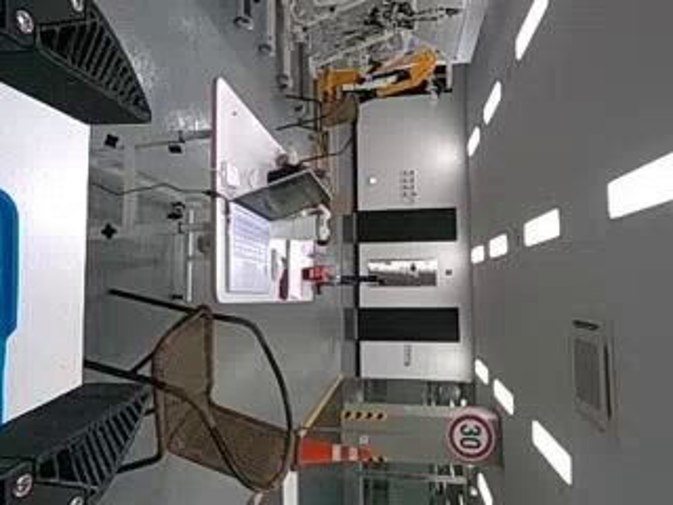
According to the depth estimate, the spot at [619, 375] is 3.3 m from the camera.
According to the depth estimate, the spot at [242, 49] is 3.4 m from the camera.
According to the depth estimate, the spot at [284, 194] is 1.3 m from the camera.
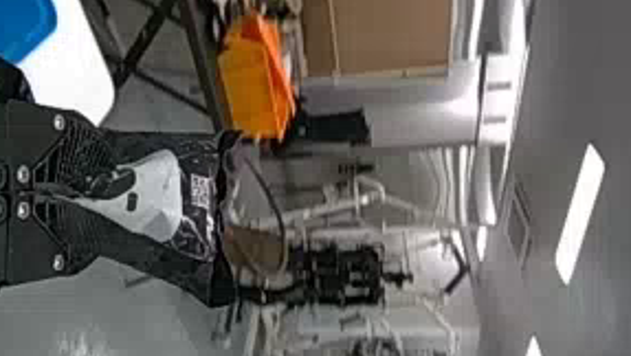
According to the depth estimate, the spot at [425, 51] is 3.7 m from the camera.
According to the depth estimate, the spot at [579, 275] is 3.9 m from the camera.
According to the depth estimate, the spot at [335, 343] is 5.0 m from the camera.
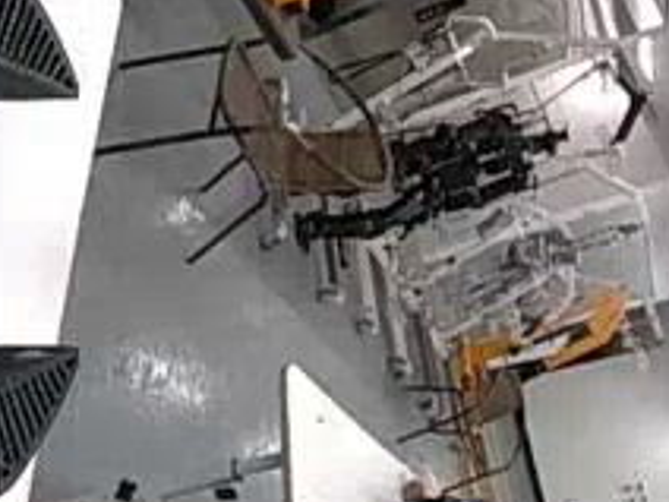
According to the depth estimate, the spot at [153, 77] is 2.5 m from the camera.
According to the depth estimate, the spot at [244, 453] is 2.4 m from the camera.
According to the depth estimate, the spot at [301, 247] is 3.6 m from the camera.
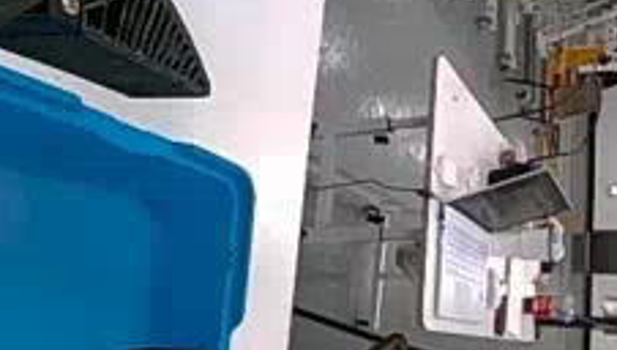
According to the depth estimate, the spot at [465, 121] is 1.4 m from the camera.
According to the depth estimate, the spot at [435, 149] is 1.2 m from the camera.
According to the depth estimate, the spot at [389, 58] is 2.8 m from the camera.
